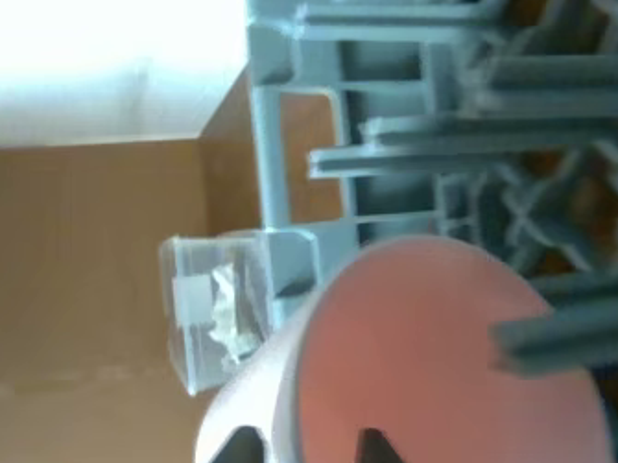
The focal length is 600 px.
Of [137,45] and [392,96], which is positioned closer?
[392,96]

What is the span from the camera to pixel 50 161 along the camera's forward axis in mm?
1048

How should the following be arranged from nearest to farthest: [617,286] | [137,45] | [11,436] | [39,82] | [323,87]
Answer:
[617,286] → [323,87] → [137,45] → [39,82] → [11,436]

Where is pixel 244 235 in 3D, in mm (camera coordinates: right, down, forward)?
(-78, 5, 723)

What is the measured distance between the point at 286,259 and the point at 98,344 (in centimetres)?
87.6

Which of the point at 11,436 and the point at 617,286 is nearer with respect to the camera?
the point at 617,286

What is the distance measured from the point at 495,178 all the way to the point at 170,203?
92.1cm

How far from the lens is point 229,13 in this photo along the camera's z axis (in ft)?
1.870

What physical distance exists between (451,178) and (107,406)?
92.9 centimetres

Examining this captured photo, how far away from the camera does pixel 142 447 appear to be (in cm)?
105.1

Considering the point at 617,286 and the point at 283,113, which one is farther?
the point at 283,113

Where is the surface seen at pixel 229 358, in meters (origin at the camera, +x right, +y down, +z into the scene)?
(-0.094, 0.150, 0.704)

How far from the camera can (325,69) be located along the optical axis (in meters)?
0.278

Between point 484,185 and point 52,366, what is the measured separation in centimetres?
95.9

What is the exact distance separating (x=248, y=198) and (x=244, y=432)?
697 millimetres

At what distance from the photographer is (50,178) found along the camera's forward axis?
41.16 inches

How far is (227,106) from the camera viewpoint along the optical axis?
84.2cm

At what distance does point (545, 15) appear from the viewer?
20.9 cm

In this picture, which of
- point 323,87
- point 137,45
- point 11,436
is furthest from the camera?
point 11,436

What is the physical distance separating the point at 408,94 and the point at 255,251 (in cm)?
45.2

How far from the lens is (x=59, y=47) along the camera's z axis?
0.606m

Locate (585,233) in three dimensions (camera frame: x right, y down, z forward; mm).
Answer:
(93, 1, 201)

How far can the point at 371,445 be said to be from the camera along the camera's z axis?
84 millimetres
